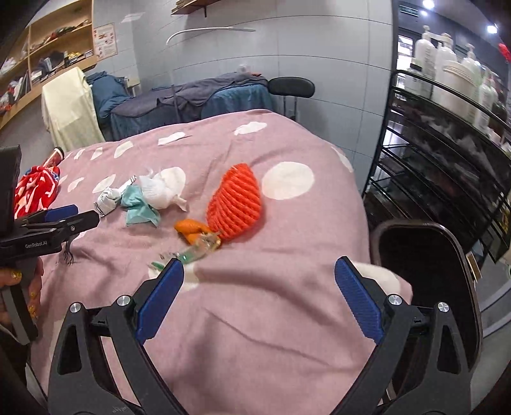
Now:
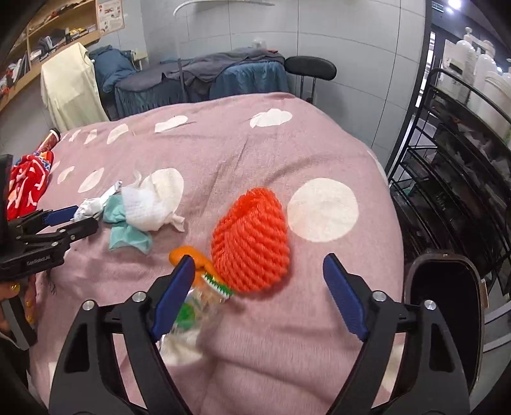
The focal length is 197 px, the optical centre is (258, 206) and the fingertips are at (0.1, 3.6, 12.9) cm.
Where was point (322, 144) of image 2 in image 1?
[289, 141]
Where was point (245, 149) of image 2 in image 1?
[231, 150]
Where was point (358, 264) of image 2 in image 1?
[315, 210]
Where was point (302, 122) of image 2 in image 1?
[274, 128]
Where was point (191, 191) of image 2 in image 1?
[190, 181]
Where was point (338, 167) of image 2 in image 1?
[300, 154]
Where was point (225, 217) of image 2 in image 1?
[216, 192]
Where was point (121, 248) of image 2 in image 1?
[136, 224]
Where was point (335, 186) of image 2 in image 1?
[296, 166]
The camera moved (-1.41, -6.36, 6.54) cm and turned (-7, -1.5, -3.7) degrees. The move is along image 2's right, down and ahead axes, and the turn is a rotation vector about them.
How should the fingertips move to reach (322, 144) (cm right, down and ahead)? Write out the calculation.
Match in image 1: (289, 141)
Lens distortion: small
Corrected for the turn = (289, 141) rotated by (7, 1.5, 3.7) degrees = (301, 115)
Shift in y = 115 - 144 = -29 px
Pixels from centre = 115 - 206 = -91 px
Depth = (focal length · move down - pixels from centre · move ahead) / shift = (197 · (-6.36) - (-91) · 6.54) / (-29) = (-1252.92 - (-595.14)) / (-29) = -657.78 / (-29) = 22.7 cm
Right of the camera ≈ 7.9 cm
Down from the camera ≈ -7.6 cm
From the fingertips = (right, down, depth) - fingertips = (7.9, -7.6, 22.7) - (0.1, 3.6, 12.9) = (7.8, -11.2, 9.8) cm
Between the fingers? no
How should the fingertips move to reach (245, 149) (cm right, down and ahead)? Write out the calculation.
Match in image 1: (231, 150)
Lens distortion: too large to triangulate
Depth ≈ 23.5 cm
Right of the camera ≈ -1.6 cm
Down from the camera ≈ -7.0 cm
From the fingertips = (right, down, depth) - fingertips = (-1.6, -7.0, 23.5) - (0.1, 3.6, 12.9) = (-1.7, -10.6, 10.6) cm
Between the fingers? no
